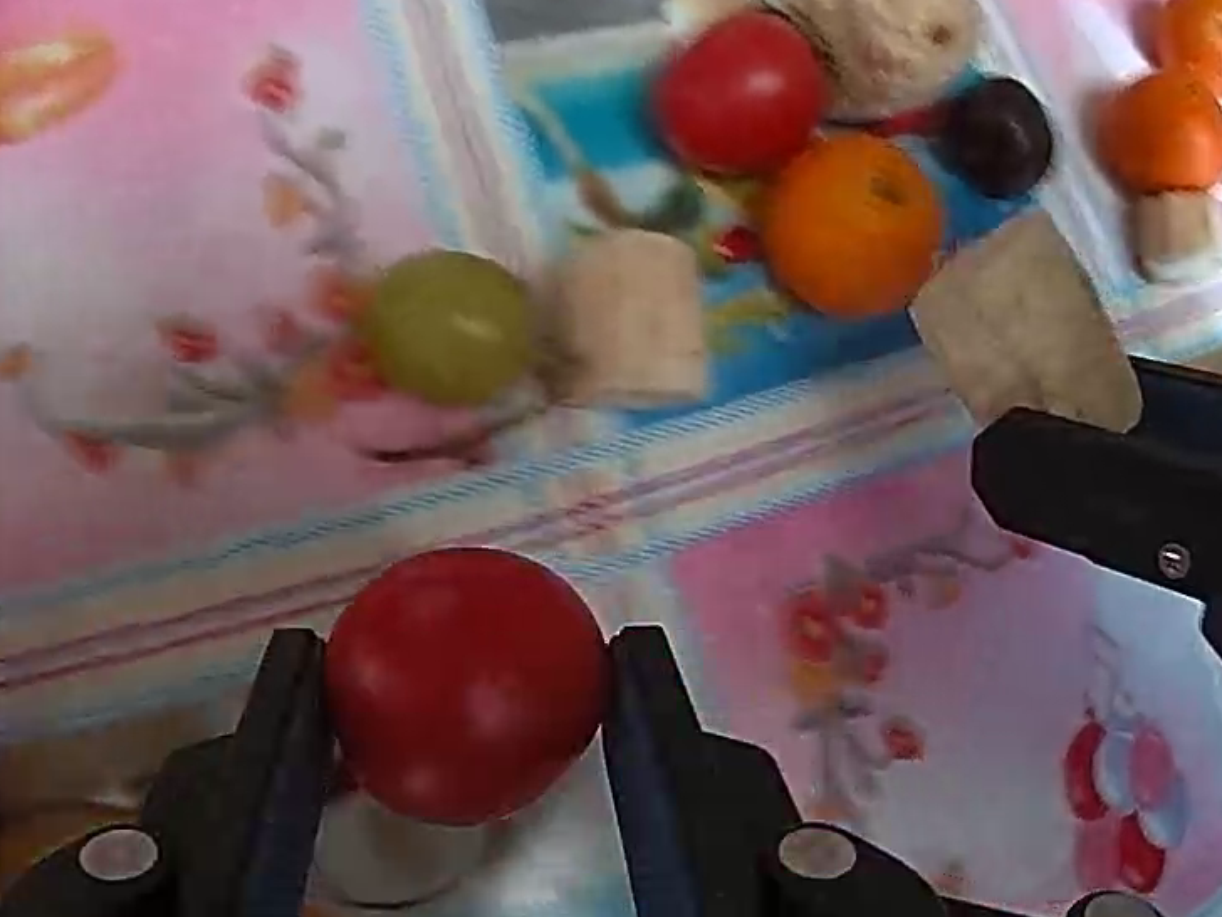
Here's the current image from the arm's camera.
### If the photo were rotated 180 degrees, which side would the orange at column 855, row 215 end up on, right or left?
left

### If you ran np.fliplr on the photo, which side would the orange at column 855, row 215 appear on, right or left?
left

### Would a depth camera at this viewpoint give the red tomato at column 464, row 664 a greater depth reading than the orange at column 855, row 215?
no

